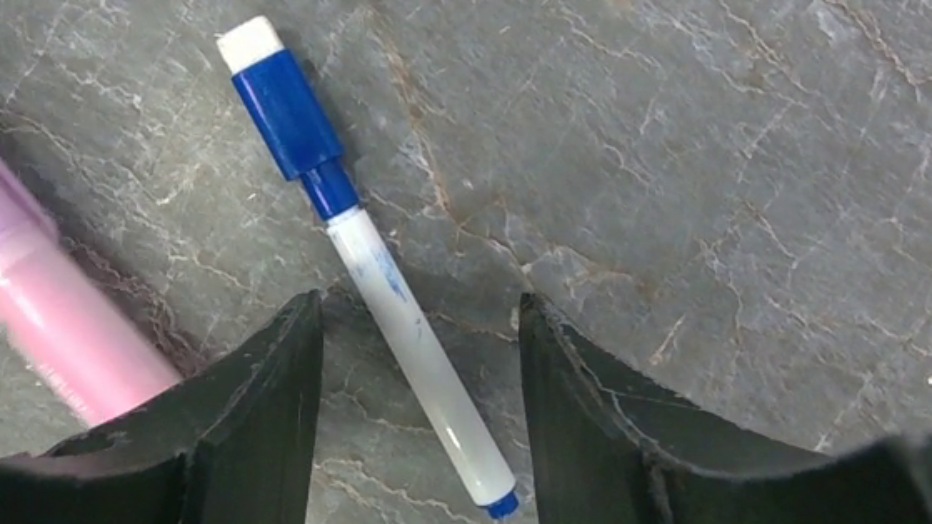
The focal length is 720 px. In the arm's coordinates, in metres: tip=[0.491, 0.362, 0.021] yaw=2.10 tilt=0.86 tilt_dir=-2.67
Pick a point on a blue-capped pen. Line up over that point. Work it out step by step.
Blue-capped pen: at (294, 124)
Going straight down, the gripper lands at: (422, 306)
Gap right in the image ≈ -0.026 m
Gap up in the image ≈ 0.037 m
Image right, in the arm's axes = (cos(yaw), sin(yaw)) = (cos(2.10), sin(2.10)) = (-0.505, 0.863)
Image up, in the arm's axes = (-sin(yaw), cos(yaw)) = (-0.863, -0.505)
Move = gap right * image right + gap up * image up = -0.026 * (-0.505, 0.863) + 0.037 * (-0.863, -0.505) = (-0.019, -0.041) m
Goal = tip + move = (0.491, 0.362) + (-0.019, -0.041) = (0.472, 0.321) m
Distance to move = sqrt((-0.019)^2 + (-0.041)^2) = 0.045 m
Lined up before the move (within 0.02 m)? 0.045 >= 0.02, so no
